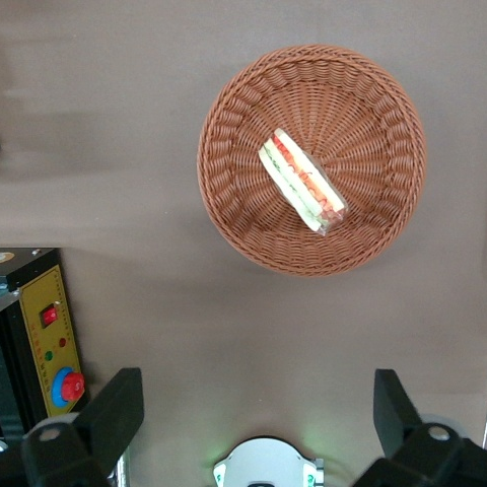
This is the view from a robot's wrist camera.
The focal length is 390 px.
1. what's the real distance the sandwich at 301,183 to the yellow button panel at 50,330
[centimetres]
about 42.0 centimetres
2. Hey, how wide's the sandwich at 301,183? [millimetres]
about 55 millimetres
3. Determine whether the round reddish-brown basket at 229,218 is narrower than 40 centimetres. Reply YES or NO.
YES
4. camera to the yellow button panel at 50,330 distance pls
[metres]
about 0.564 metres
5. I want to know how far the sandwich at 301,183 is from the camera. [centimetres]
about 47.4 centimetres
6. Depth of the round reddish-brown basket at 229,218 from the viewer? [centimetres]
about 54.0 centimetres
